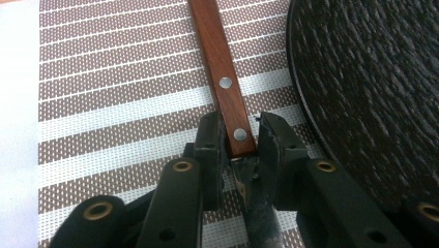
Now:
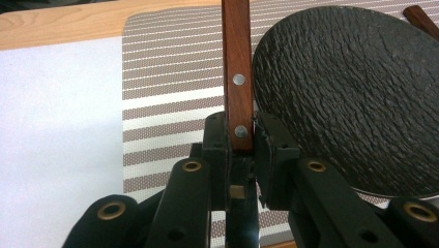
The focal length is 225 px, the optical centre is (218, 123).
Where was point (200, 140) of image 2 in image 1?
hidden
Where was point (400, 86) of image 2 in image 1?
out of view
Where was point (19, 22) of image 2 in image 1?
out of view
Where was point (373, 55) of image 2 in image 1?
out of view
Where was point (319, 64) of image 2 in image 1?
[403, 29]
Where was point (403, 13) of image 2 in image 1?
out of view
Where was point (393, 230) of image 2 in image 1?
on the gripper
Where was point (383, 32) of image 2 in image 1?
out of view
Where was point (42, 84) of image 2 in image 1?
out of view
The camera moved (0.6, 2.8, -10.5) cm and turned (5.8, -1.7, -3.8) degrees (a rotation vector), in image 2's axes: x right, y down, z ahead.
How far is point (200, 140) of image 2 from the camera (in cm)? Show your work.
Match in image 1: hidden, so can't triangulate
Estimated depth ≈ 20.2 cm
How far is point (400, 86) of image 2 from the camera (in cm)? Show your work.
Match in image 1: out of view, so can't triangulate
Estimated depth ≈ 22.1 cm
